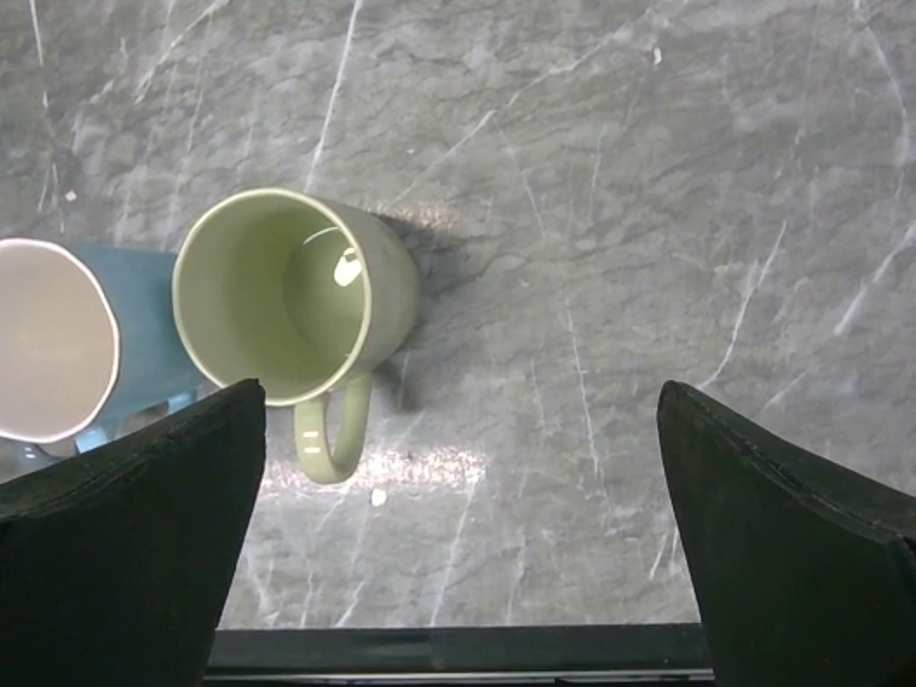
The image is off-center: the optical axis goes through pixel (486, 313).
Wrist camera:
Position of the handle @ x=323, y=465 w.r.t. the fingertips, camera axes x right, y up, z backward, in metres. [-0.062, -0.045, -0.135]
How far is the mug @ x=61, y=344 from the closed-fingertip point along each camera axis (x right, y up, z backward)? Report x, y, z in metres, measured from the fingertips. [-0.184, 0.005, -0.153]
